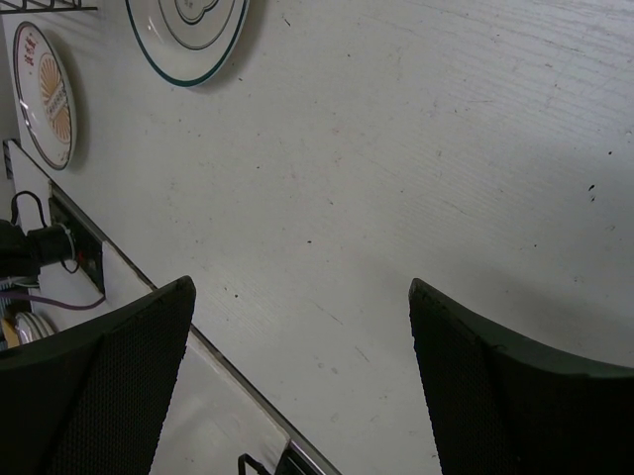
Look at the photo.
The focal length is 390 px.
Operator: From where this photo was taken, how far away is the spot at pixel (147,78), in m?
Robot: 0.405
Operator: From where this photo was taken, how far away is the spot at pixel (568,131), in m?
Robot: 0.186
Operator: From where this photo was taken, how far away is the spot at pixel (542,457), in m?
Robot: 0.065
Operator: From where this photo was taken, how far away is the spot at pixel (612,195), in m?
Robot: 0.182
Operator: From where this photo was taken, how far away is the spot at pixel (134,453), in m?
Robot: 0.102
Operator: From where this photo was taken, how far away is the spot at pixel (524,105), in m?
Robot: 0.195
